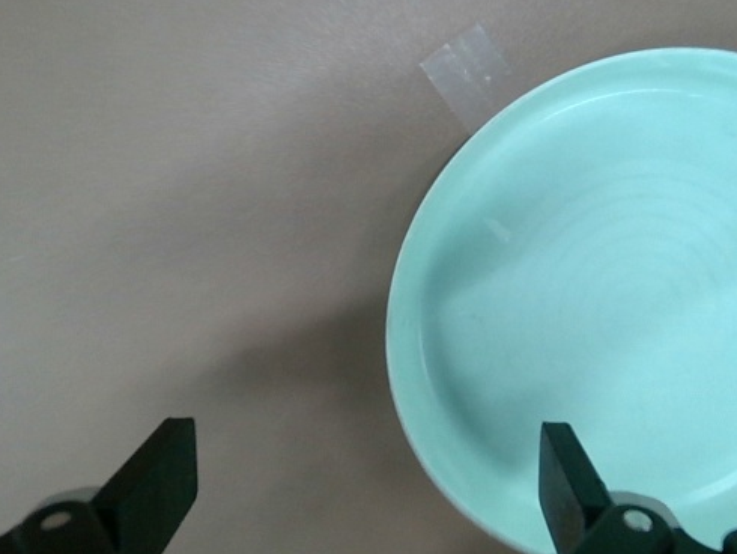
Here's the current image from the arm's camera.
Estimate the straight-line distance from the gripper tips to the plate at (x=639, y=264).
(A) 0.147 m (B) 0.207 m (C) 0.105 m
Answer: (C)
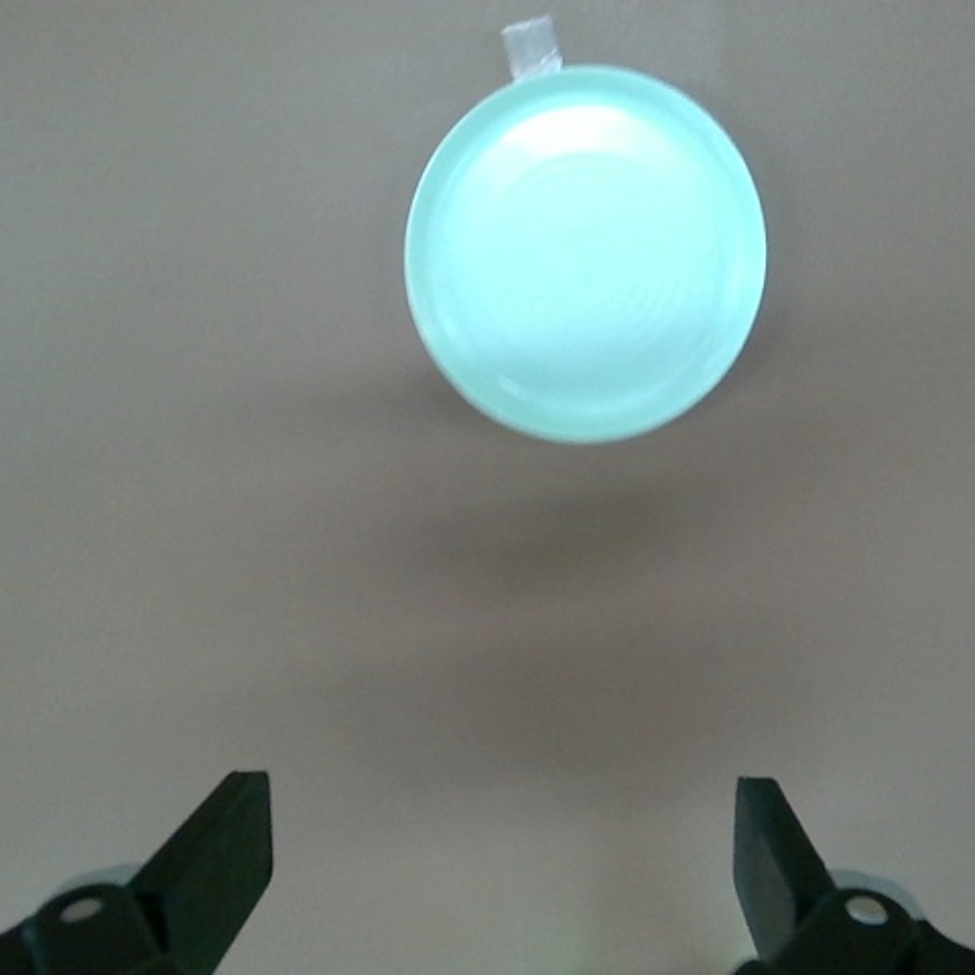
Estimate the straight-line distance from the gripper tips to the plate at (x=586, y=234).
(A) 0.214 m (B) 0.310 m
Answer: (B)
